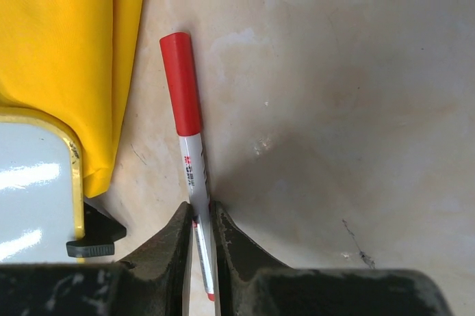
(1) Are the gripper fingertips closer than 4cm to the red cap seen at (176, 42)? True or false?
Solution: false
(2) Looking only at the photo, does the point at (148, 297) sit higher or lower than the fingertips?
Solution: lower
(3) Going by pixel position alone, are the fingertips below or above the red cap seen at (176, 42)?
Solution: below
